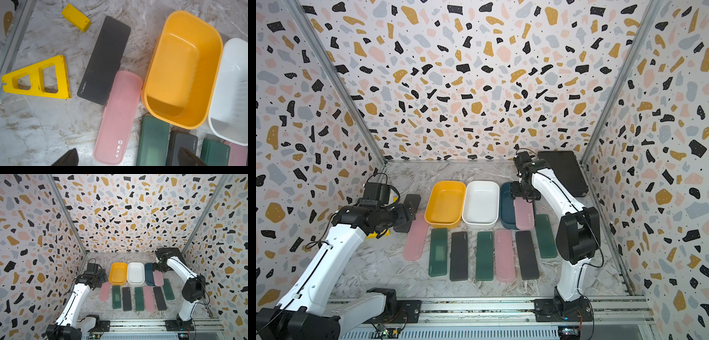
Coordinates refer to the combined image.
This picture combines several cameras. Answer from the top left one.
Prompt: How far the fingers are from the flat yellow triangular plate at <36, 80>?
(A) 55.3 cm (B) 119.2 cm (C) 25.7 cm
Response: (C)

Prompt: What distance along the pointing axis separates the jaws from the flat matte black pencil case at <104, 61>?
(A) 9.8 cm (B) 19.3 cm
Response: (B)

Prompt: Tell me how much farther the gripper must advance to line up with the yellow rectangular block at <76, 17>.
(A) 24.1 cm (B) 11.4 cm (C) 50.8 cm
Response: (A)

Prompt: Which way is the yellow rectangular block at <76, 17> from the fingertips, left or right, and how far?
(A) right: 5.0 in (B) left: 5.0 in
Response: (B)

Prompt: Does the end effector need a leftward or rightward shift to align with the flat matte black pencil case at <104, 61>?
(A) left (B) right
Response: (A)

